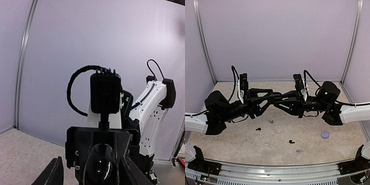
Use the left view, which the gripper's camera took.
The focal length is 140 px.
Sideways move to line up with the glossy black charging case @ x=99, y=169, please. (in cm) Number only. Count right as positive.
+0.6

